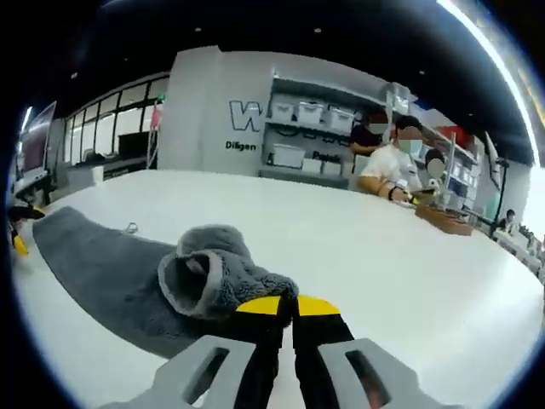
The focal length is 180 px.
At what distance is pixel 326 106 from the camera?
7.521 ft

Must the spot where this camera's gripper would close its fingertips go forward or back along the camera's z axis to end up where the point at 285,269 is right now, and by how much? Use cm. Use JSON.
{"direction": "forward", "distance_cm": 12.9}

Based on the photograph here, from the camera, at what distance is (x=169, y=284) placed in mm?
146

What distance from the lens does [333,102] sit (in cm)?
227.0

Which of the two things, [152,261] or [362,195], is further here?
[362,195]

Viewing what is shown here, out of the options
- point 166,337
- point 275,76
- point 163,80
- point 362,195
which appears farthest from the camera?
point 163,80

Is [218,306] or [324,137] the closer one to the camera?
[218,306]

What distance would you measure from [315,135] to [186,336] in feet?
9.001

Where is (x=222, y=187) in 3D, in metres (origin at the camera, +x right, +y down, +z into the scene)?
(-0.233, -0.096, 0.671)

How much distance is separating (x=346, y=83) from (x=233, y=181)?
2622 millimetres

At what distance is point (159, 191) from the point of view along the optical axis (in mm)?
527

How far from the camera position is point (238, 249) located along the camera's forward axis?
207 mm

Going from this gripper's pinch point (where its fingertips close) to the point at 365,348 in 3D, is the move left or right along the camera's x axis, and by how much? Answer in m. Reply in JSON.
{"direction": "right", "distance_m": 0.021}

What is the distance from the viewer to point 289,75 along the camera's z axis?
2148mm

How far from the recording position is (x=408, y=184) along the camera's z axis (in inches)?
42.13

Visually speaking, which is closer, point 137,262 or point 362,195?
point 137,262

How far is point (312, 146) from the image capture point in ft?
8.343

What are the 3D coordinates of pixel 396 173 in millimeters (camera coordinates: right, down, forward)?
(798, -274, 1061)

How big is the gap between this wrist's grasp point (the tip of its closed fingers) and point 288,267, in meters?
0.139

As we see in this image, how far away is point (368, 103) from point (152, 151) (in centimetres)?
321.6

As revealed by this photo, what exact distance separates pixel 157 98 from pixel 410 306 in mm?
4308

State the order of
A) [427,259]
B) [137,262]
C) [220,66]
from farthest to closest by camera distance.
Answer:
[220,66] → [427,259] → [137,262]

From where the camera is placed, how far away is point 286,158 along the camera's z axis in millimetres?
2217

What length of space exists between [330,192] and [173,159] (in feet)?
8.258

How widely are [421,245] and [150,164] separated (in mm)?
3095

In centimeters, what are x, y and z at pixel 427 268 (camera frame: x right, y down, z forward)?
(31.3, 12.2, 28.0)

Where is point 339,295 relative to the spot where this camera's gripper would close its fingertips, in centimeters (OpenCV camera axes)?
(6.4, 5.4, 8.5)
